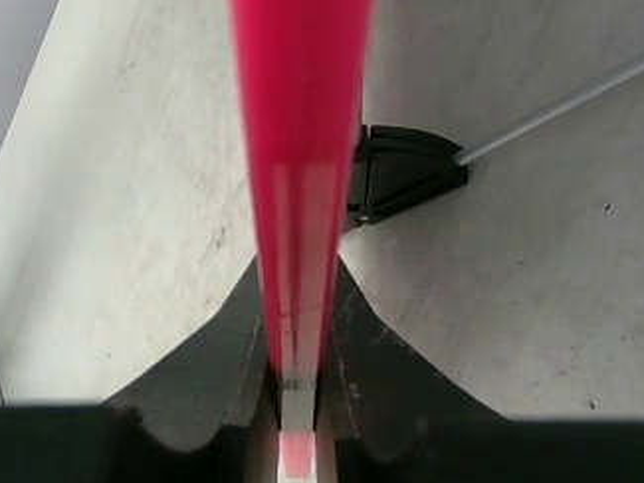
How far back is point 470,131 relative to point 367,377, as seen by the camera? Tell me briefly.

Taking point 367,377 as the reference, point 470,131 is farther away by 15.5 cm.

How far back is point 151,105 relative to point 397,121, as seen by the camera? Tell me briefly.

Taking point 397,121 as the reference, point 151,105 is farther away by 19.0 cm.

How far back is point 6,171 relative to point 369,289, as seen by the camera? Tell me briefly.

Taking point 369,289 as the reference, point 6,171 is farther away by 44.3 cm.

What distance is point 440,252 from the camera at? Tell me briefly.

From the lens, point 440,252 is about 24.4 cm away.

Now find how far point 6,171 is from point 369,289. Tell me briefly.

Point 6,171 lies at a distance from point 369,289 of about 54.7 cm.

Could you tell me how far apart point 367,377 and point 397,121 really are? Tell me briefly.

The direct distance between point 367,377 and point 397,121 works out to 19.5 cm.

